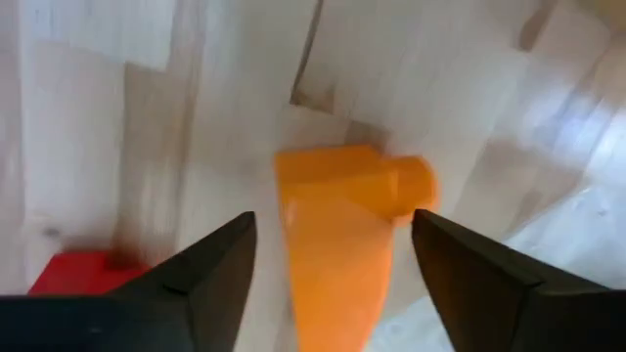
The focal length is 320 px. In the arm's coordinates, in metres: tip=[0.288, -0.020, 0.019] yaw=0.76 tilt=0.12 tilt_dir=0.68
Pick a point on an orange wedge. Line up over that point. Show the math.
Orange wedge: pixel (345, 235)
Where the gripper would land: (341, 229)
Gap right in the image: about 0.001 m
Gap up in the image: about 0.001 m
Image right, in the arm's axes = (cos(yaw), sin(yaw)) = (cos(0.76), sin(0.76)) = (0.725, 0.689)
Image up, in the arm's axes = (-sin(yaw), cos(yaw)) = (-0.689, 0.725)
Move = gap right * image right + gap up * image up = 0.001 * (0.725, 0.689) + 0.001 * (-0.689, 0.725) = (0.000, 0.001) m
Target = tip + move = (0.288, -0.020) + (0.000, 0.001) = (0.288, -0.019) m
Distance to move = sqrt(0.000^2 + 0.001^2) = 0.001 m
Lined up before the move (within 0.02 m)? 0.001 < 0.02, so yes
